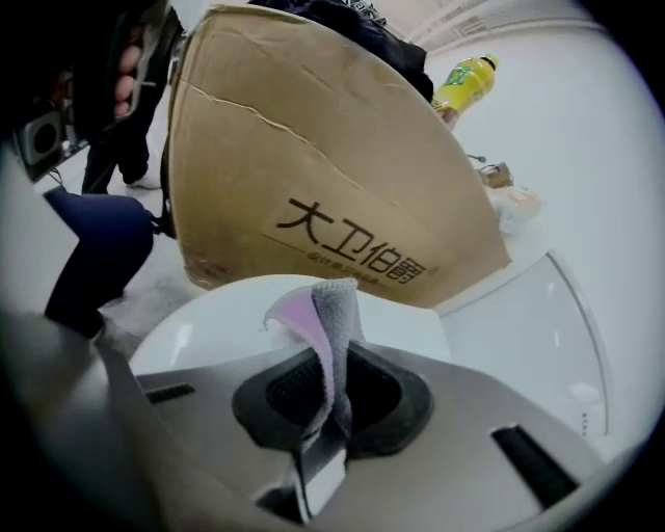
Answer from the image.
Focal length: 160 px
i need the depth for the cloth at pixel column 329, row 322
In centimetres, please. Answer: 9.7 cm.
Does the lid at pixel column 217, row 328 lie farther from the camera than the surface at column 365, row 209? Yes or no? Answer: No.
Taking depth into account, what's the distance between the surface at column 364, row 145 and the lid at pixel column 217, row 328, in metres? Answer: 0.248 m.
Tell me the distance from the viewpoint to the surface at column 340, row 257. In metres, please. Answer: 0.317 m.
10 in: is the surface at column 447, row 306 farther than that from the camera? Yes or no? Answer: Yes.
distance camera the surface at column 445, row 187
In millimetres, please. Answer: 193 mm.
